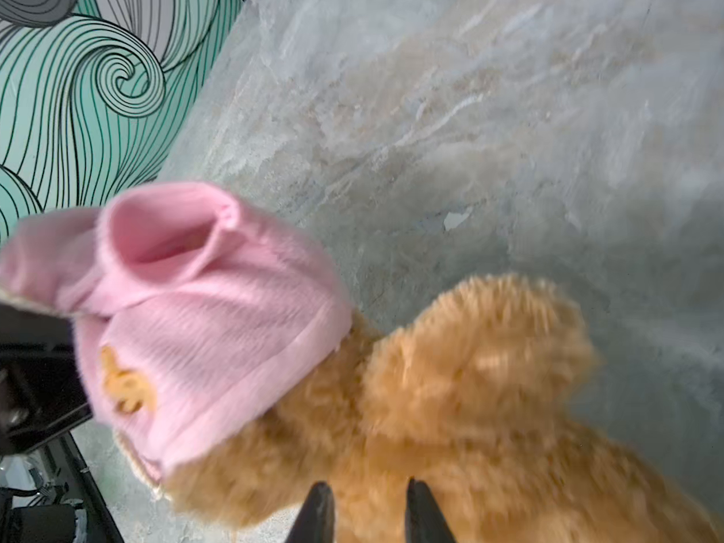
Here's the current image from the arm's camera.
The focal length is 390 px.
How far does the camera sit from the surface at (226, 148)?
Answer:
From the lens, the surface at (226, 148) is about 55.8 centimetres away.
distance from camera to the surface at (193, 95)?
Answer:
The surface at (193, 95) appears at a camera distance of 72.2 centimetres.
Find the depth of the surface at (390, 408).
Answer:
The depth of the surface at (390, 408) is 13.3 centimetres.
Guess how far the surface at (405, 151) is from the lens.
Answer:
Relative to the camera, the surface at (405, 151) sits at a depth of 36.4 centimetres.
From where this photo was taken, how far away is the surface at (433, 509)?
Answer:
In this image, the depth of the surface at (433, 509) is roughly 8.1 centimetres.
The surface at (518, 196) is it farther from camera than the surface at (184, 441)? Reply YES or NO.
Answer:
YES
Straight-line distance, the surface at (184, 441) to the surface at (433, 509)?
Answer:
distance from the surface at (184, 441) to the surface at (433, 509) is roughly 9.1 centimetres
